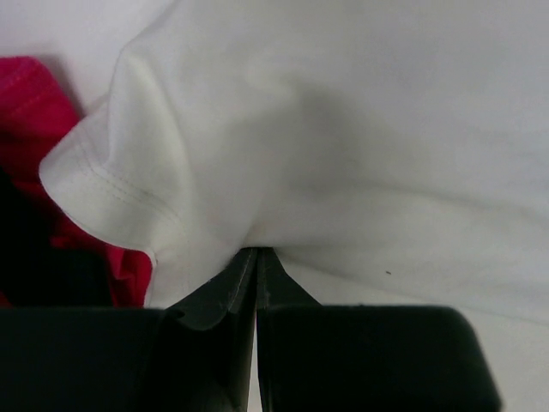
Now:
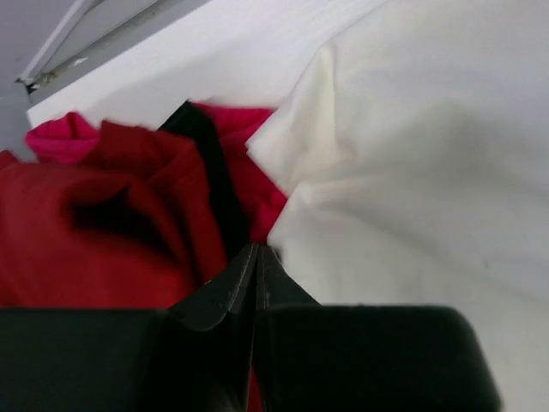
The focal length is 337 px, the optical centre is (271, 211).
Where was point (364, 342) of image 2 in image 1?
on the gripper
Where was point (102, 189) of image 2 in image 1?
out of view
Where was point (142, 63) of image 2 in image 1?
out of view
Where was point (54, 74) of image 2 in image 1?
out of view
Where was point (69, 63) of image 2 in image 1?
out of view
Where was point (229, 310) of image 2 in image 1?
on the gripper
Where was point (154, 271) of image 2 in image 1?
out of view
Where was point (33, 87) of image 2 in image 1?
out of view
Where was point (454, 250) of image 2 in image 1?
[315, 206]
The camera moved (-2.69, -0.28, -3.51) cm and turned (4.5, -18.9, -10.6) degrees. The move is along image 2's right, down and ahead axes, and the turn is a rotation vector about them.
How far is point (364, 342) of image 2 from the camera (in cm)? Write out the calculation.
In image 1: it moves with the camera, so can't triangulate
Estimated depth ≈ 3.3 cm
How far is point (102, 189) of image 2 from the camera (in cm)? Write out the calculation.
In image 1: out of view, so can't triangulate
Estimated depth ≈ 14.3 cm
